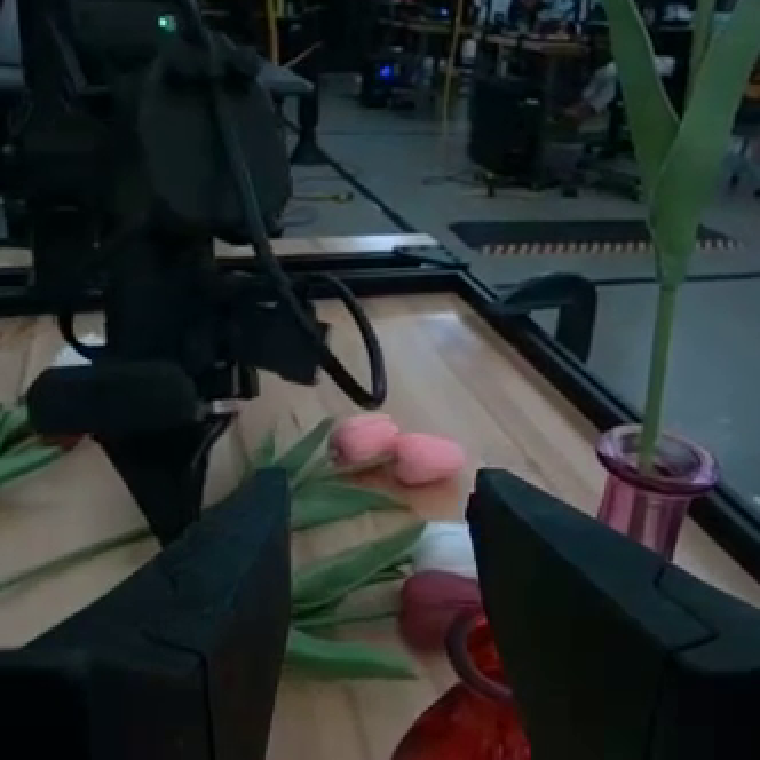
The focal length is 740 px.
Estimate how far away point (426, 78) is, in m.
5.204
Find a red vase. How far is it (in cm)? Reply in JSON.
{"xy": [648, 495], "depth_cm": 20.5}
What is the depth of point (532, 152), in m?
4.256
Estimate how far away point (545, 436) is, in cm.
49.0
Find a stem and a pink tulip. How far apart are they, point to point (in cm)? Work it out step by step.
Stem: at (115, 541), depth ~ 38.0 cm
Pink tulip: at (431, 458), depth ~ 43.0 cm
Gap across the image ~ 17.3 cm
Depth gap = 43.0 - 38.0 = 5.0 cm
Total distance = sqrt(gap across the image**2 + depth gap**2) = sqrt(17.3**2 + 5.0**2) = 18.0 cm
